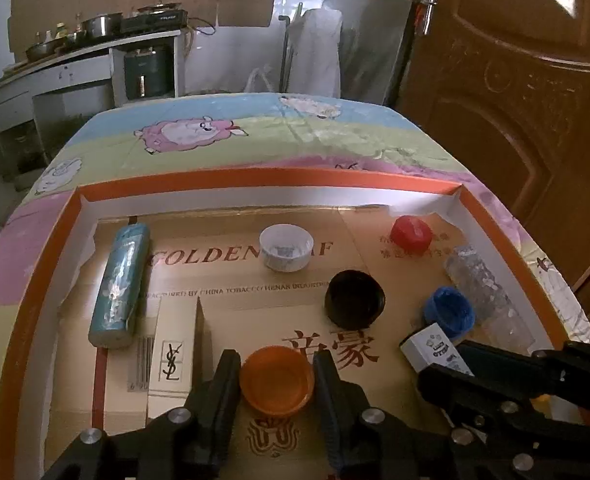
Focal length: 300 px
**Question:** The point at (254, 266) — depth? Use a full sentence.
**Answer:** The camera is separated from the point at (254, 266) by 6.6 inches.

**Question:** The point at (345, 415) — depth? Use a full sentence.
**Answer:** The camera is separated from the point at (345, 415) by 3.0 inches.

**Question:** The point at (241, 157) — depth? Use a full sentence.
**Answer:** The camera is separated from the point at (241, 157) by 10.7 inches.

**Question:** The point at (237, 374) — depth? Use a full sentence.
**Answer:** The camera is separated from the point at (237, 374) by 3.9 inches.

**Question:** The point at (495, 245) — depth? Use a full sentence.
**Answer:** The camera is separated from the point at (495, 245) by 7.5 inches.

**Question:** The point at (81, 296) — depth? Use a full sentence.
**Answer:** The camera is separated from the point at (81, 296) by 5.3 inches.

